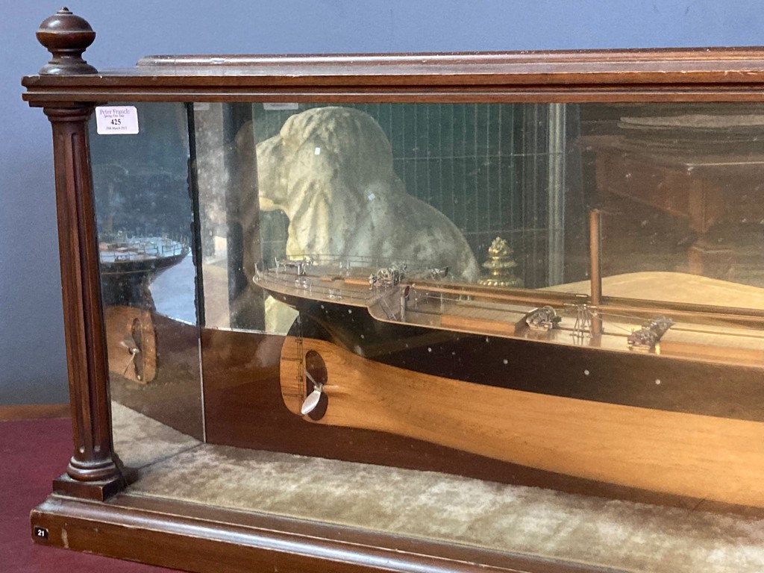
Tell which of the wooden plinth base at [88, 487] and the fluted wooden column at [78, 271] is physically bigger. The fluted wooden column.
